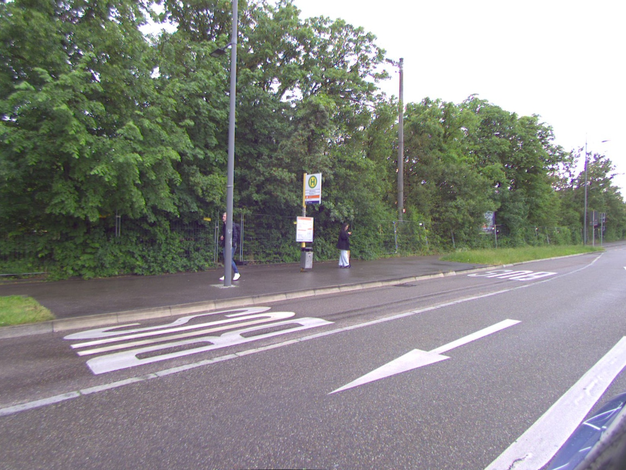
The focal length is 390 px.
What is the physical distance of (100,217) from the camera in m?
11.3

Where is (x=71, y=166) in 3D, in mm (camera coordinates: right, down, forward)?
(-6357, -1741, 9756)

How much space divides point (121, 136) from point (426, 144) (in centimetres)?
2247

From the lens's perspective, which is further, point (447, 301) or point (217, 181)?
point (217, 181)

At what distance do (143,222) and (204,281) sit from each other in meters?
3.52

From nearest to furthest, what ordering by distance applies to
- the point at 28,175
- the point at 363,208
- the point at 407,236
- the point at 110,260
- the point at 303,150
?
1. the point at 28,175
2. the point at 110,260
3. the point at 303,150
4. the point at 363,208
5. the point at 407,236

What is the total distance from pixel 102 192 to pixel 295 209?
7852 millimetres

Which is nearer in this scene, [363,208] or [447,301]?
[447,301]

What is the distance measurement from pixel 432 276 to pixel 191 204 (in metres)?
8.83

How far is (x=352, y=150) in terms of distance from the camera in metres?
18.9

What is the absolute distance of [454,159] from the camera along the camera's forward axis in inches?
1129

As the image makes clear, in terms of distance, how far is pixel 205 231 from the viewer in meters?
13.8

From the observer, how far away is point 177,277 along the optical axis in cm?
1145

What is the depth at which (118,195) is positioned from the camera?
10351mm

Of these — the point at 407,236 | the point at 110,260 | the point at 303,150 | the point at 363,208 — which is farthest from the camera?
the point at 407,236

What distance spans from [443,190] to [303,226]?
18.1 meters

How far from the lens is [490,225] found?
3328 centimetres

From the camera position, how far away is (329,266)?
600 inches

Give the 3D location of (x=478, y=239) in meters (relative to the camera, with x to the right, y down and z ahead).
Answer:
(12.07, 0.35, 29.56)

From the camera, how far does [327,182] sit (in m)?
17.6

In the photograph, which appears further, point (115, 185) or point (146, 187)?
point (146, 187)

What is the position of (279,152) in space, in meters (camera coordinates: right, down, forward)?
(-1.31, -3.07, 14.90)

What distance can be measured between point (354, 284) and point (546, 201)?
32597 millimetres
